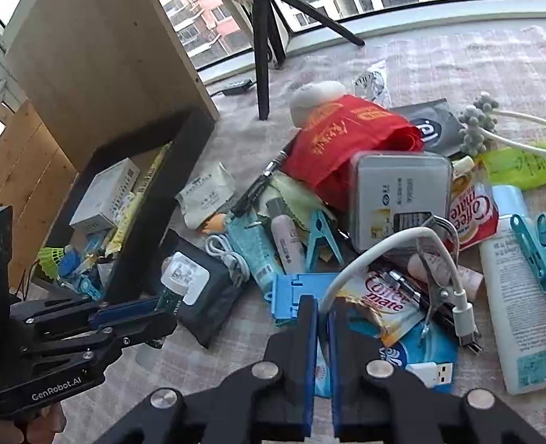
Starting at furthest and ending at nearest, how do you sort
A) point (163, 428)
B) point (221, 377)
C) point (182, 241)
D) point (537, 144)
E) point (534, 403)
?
point (182, 241) > point (221, 377) > point (537, 144) > point (534, 403) > point (163, 428)

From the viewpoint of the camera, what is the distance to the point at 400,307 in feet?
0.686

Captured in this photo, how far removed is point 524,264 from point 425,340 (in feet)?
0.270

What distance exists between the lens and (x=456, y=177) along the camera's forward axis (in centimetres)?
21.1

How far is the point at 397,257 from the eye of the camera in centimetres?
21.9

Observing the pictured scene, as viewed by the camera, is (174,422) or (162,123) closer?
(174,422)

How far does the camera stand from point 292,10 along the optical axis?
462 mm

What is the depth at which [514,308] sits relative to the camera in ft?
0.496

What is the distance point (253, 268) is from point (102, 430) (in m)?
0.285

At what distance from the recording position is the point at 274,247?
0.284 metres

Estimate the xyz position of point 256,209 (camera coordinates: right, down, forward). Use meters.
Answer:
(-0.015, -0.012, 0.311)

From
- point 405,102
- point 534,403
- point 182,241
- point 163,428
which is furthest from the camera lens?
point 182,241

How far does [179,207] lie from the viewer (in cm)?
42.5

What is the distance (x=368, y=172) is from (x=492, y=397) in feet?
0.523

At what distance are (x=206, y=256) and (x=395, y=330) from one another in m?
0.202

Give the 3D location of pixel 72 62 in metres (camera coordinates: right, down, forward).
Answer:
(-0.410, -0.305, 0.506)

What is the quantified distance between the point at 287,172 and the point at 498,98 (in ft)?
0.766

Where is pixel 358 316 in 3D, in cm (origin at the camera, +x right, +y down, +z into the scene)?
(5.9, 6.7, 21.9)

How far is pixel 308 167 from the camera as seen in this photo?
0.831 feet

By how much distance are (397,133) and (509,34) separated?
0.282 meters

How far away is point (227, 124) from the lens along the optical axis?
0.481 m

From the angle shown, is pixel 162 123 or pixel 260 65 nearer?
pixel 260 65
